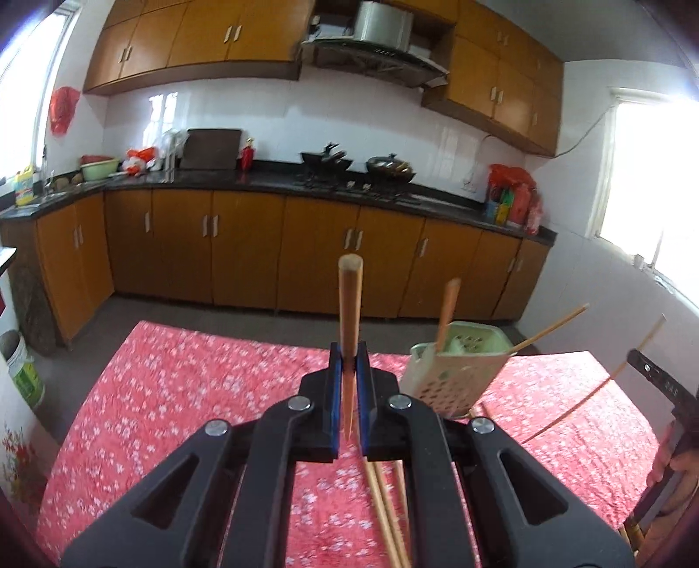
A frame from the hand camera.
From this vantage point, how far off is the red floral tablecloth at (197, 393) (meters)?
Answer:
0.31
Pixel (506, 140) closer than the pale green holder at (455, 372)?
Answer:
No.
need distance the pale green holder at (455, 372) to the red floral tablecloth at (197, 393)
Answer in meters.
Answer:
0.35
Give the range difference of pixel (246, 230) relative to pixel (226, 404). Answer in meters.
Answer:
0.97
For this image, determine the depth of pixel (332, 82). Answer in meters.
Answer:
1.44
